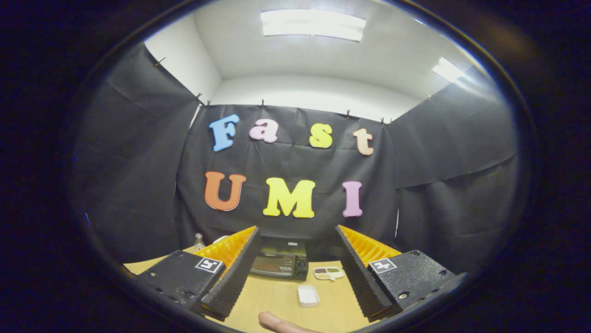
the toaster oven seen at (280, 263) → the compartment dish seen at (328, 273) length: 328 millimeters
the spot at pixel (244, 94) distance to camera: 1863 millimeters
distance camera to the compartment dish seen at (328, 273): 606 millimeters
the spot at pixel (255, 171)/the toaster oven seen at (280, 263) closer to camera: the toaster oven seen at (280, 263)
